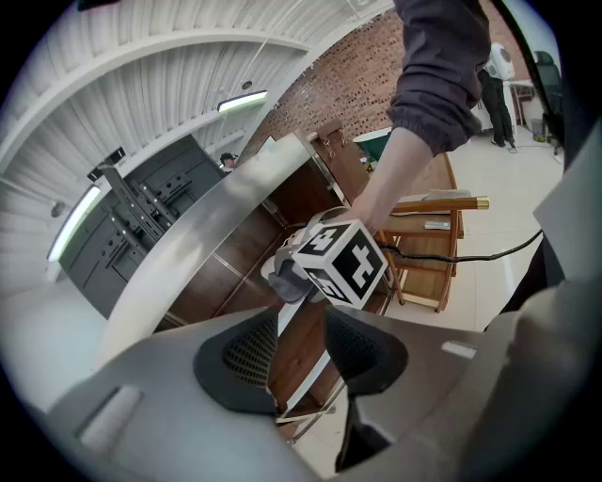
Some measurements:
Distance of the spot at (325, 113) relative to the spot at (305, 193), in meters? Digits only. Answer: 3.229
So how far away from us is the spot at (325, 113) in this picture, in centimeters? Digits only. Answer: 243.6
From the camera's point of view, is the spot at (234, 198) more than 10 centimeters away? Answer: Yes
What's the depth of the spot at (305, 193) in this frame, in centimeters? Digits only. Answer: 50.4
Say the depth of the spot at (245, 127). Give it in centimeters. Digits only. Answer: 359.6
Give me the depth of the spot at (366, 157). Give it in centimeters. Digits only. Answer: 235.5
